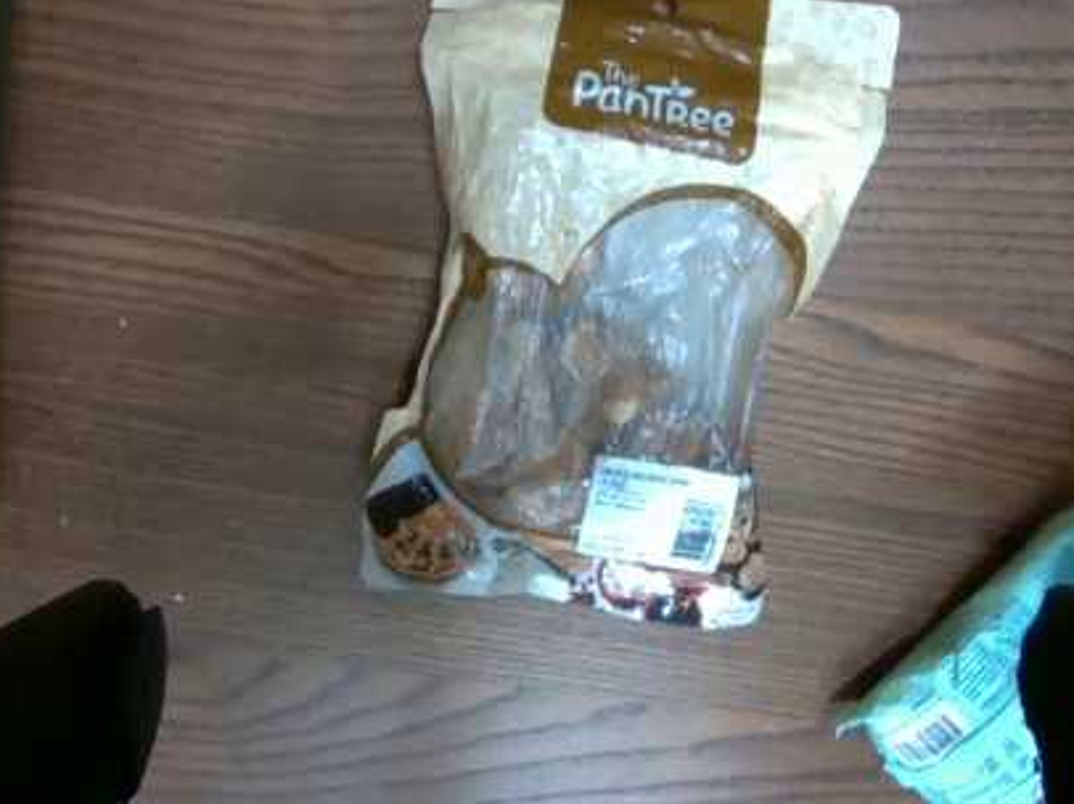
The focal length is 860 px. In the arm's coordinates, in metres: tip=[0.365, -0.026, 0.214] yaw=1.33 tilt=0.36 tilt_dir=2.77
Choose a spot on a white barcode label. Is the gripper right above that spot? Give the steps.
White barcode label: at (935, 733)
Going straight down, the gripper lands at: (538, 374)
Offset right in the image ≈ 0.151 m
Offset up in the image ≈ -0.139 m
Image right, in the arm's axes = (cos(yaw), sin(yaw)) = (cos(1.33), sin(1.33)) = (0.238, 0.971)
Image up, in the arm's axes = (-sin(yaw), cos(yaw)) = (-0.971, 0.238)
Move = offset right × image right + offset up × image up = 0.151 × (0.238, 0.971) + (-0.139) × (-0.971, 0.238) = (0.171, 0.114) m
Target = tip + move = (0.365, -0.026) + (0.171, 0.114) = (0.536, 0.088) m
Distance to move = √(0.171² + 0.114²) = 0.206 m
Lined up (within 0.02 m)? 0.206 ≥ 0.02, so no
